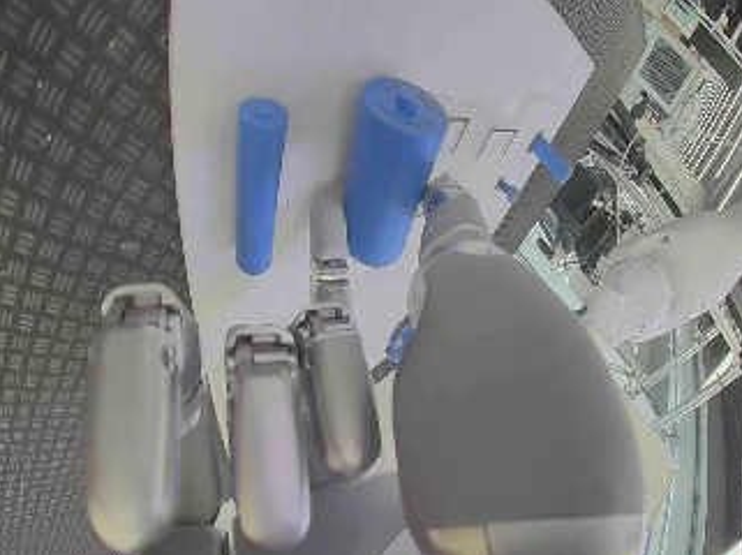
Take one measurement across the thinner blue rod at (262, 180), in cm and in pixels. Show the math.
Actual size ≈ 4.9 cm
Opposite edges: (262, 98), (262, 271)
Apparent size = 271 - 98 = 173 px
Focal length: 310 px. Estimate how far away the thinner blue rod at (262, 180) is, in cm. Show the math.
Distance = focal length * actual size / apparent size = 310 * 4.9 / 173 = 8.8 cm
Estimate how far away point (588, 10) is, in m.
0.185
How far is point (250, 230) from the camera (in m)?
0.094
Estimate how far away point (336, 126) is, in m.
0.111
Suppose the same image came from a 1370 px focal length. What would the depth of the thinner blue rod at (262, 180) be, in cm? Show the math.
Distance = focal length * actual size / apparent size = 1370 * 4.9 / 173 = 38.8 cm
